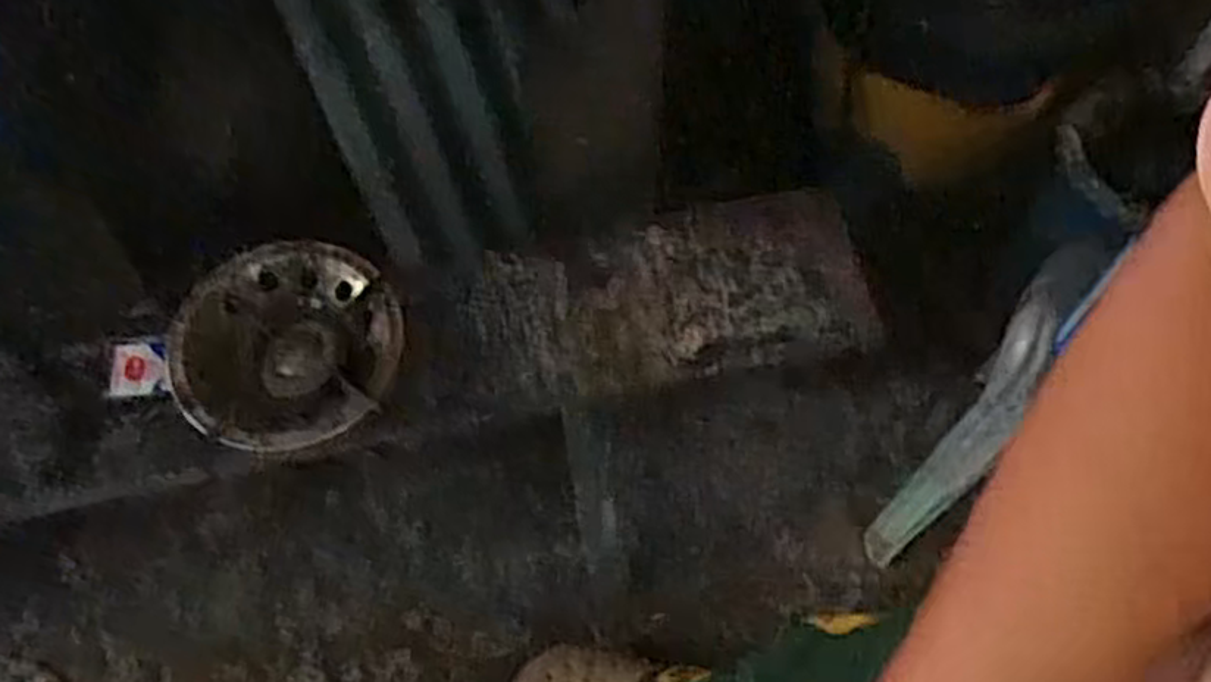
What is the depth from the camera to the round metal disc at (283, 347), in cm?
103.5
